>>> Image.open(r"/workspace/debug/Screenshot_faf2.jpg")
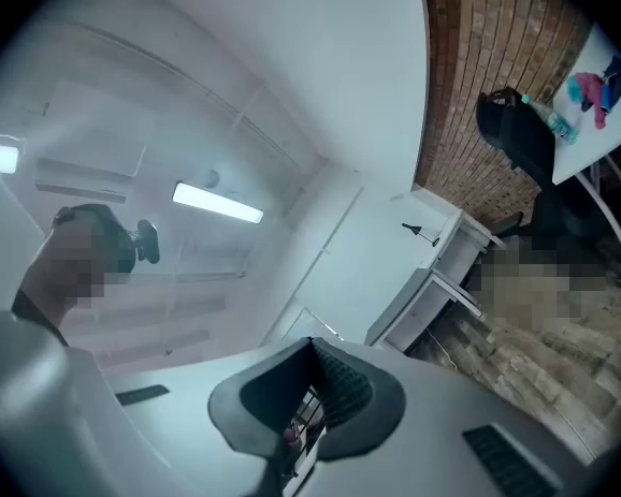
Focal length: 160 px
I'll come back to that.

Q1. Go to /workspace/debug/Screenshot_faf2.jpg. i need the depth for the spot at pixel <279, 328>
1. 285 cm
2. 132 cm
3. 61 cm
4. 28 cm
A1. 1

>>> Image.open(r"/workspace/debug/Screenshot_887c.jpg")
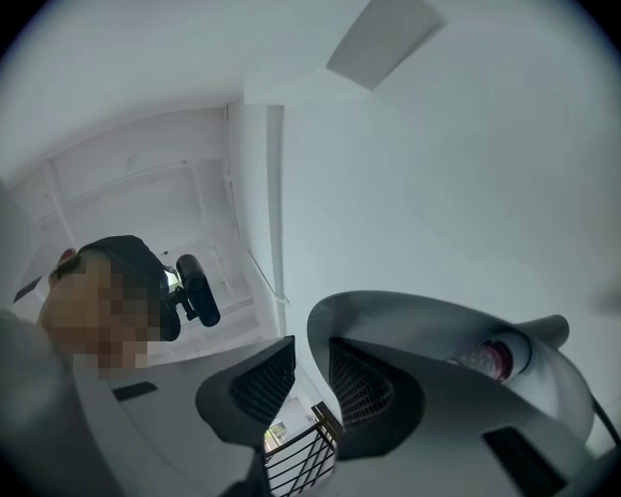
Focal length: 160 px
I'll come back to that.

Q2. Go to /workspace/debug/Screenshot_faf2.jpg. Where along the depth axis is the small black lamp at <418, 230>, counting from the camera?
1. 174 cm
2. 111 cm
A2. 1

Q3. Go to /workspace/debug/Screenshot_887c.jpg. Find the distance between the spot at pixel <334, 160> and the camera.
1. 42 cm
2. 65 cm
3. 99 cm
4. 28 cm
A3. 1

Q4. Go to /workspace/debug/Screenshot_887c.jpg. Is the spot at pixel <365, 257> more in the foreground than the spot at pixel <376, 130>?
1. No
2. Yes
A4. 1

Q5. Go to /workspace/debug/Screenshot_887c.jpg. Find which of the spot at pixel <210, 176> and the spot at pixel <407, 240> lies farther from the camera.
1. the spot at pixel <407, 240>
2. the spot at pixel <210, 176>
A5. 2

